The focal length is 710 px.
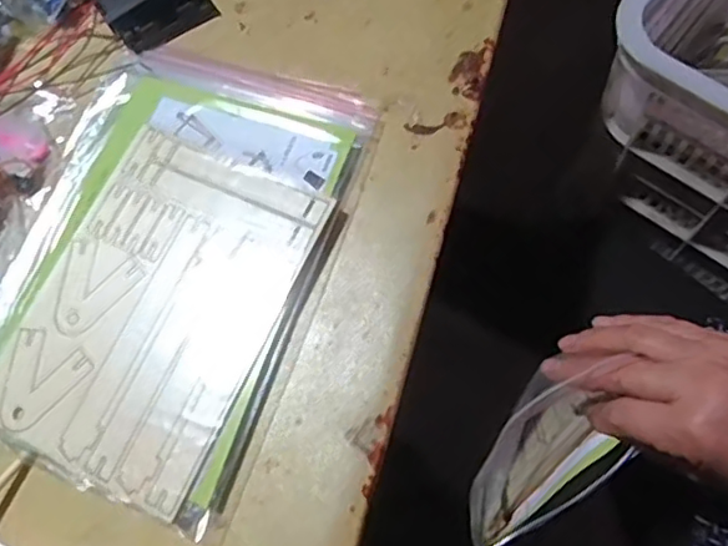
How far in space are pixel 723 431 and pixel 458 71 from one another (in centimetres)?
23.7

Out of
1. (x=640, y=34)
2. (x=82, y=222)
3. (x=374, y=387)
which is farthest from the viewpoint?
(x=640, y=34)

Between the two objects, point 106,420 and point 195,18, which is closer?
point 106,420

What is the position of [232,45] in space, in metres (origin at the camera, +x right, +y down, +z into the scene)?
(-0.082, -0.143, 0.439)

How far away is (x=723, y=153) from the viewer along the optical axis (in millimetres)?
545

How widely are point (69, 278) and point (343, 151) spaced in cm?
16.6

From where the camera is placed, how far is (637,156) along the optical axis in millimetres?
609

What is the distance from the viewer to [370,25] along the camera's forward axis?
425mm

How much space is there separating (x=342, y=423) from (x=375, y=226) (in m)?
0.11

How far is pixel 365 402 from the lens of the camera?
14.19 inches

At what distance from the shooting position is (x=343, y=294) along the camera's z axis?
0.38m

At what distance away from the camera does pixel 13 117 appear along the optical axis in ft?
1.40

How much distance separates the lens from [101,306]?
1.264 feet

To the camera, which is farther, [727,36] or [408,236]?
[727,36]

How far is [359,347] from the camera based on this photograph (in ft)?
1.22

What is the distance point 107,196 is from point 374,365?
0.588 feet

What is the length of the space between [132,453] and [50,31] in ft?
0.90

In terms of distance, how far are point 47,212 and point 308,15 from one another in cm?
19.7

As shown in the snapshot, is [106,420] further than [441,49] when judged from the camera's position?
No

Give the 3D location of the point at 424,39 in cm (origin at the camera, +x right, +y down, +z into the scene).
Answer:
(3.6, -14.0, 41.7)

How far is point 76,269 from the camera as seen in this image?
393 millimetres

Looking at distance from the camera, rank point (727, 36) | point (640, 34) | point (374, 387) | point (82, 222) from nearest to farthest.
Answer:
point (374, 387), point (82, 222), point (640, 34), point (727, 36)

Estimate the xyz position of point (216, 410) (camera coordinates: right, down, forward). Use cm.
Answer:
(-7.4, 6.8, 36.3)
